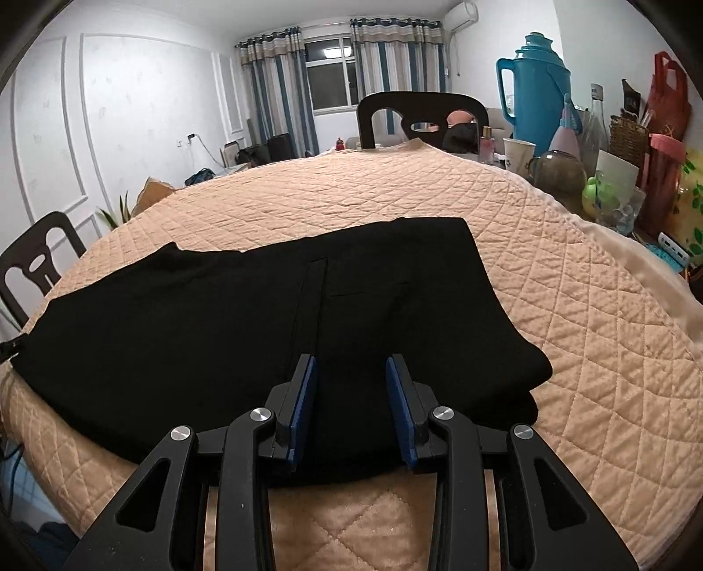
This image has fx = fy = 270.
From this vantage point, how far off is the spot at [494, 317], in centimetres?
13.0 centimetres
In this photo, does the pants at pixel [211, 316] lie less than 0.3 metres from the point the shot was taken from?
yep
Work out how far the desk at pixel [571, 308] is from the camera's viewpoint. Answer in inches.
5.8 inches
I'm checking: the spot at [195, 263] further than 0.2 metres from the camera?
yep
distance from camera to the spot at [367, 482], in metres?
0.092 metres
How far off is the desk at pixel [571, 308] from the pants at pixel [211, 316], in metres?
0.258 metres
